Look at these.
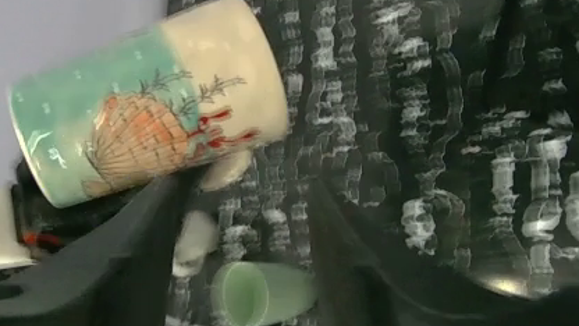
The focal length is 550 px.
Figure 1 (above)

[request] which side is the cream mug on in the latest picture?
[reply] left
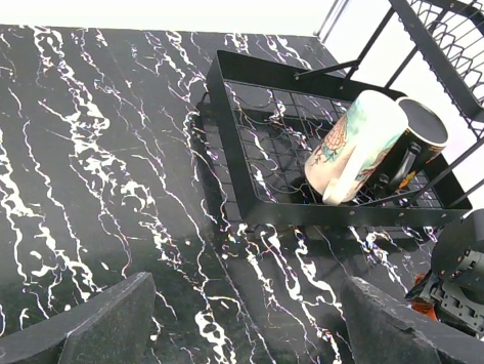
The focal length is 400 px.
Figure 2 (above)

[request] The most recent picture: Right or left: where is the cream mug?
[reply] right
